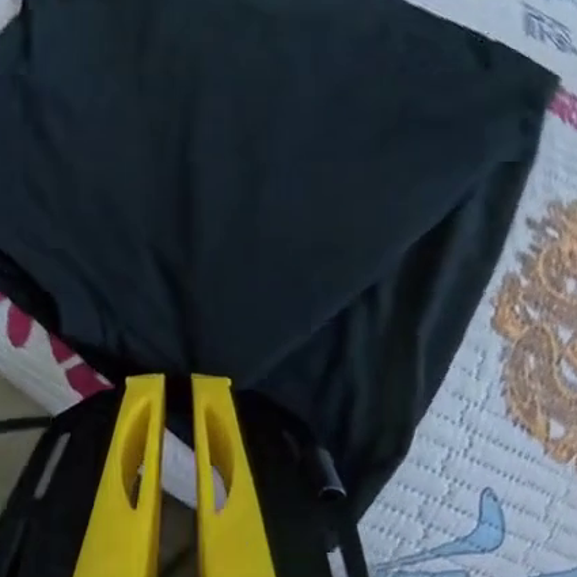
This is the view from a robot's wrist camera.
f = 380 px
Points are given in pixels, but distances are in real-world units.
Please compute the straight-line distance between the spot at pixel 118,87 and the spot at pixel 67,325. around 189 mm
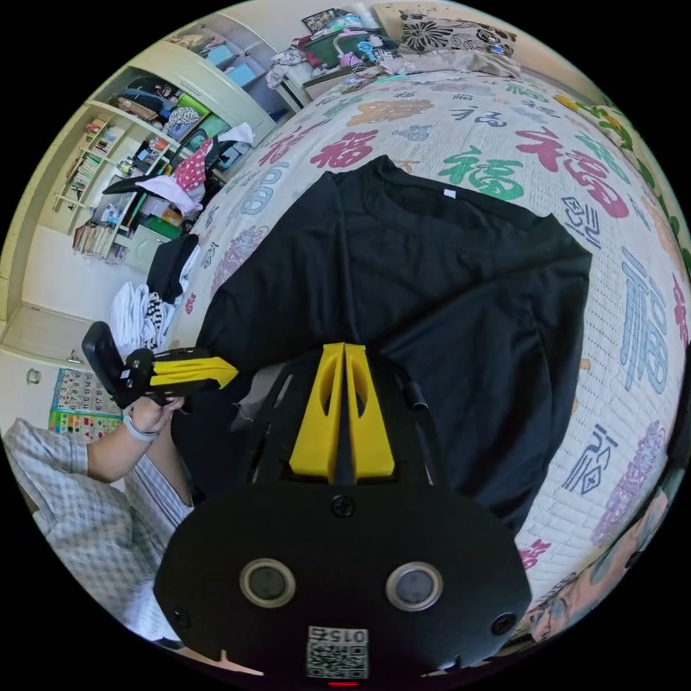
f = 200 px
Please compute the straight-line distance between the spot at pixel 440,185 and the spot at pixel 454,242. around 84 mm
